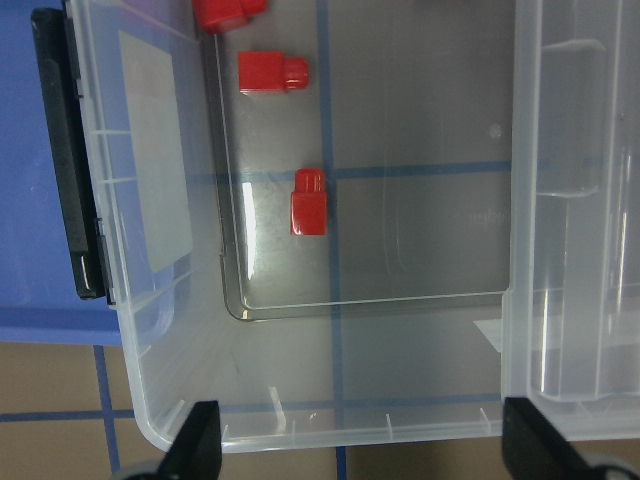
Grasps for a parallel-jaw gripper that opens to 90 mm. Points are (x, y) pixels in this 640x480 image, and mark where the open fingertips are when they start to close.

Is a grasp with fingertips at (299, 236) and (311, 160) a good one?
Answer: Yes

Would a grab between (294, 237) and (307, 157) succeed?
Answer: Yes

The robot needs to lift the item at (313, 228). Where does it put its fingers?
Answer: [[281, 199], [336, 199]]

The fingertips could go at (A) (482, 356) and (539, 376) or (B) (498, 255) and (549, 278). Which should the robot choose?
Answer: A

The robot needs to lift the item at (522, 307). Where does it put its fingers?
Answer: [[485, 357], [537, 368]]

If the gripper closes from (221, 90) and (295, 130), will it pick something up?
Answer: No

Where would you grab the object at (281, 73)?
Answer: [[275, 44], [276, 107]]

